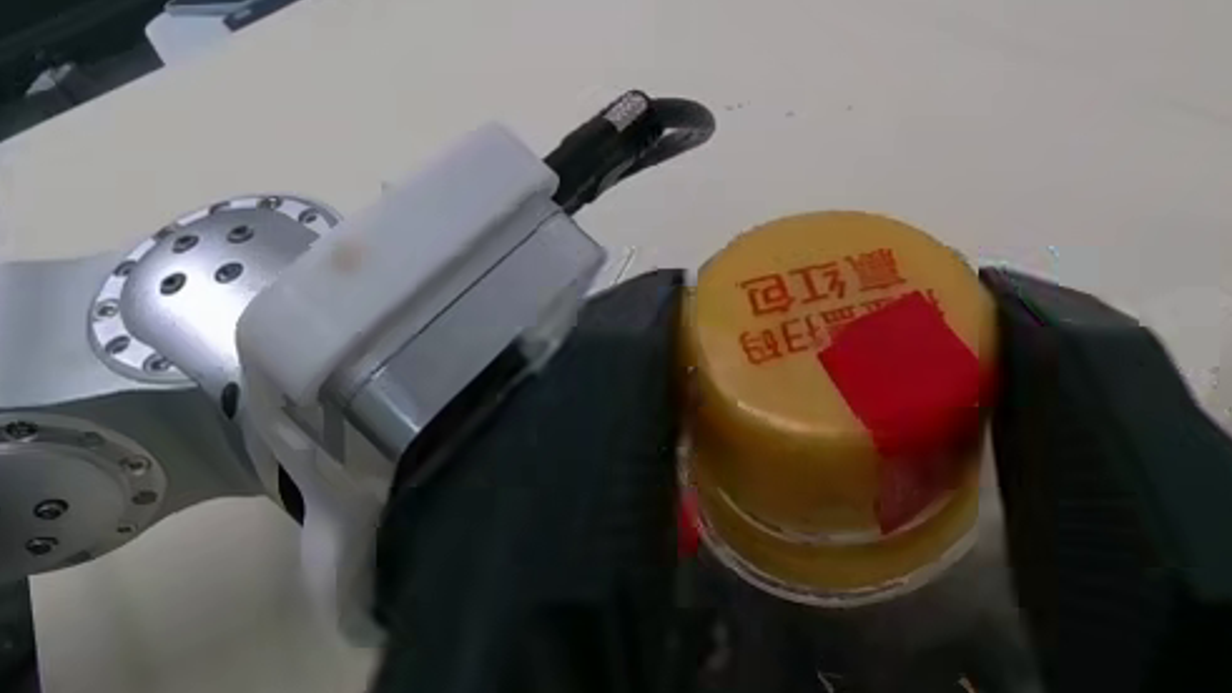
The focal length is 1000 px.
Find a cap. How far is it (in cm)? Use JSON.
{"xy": [841, 330], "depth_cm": 8.6}
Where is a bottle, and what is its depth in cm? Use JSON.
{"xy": [884, 556], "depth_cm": 9.0}
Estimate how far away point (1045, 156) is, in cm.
34.1
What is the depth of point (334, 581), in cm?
16.1
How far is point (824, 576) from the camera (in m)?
0.093
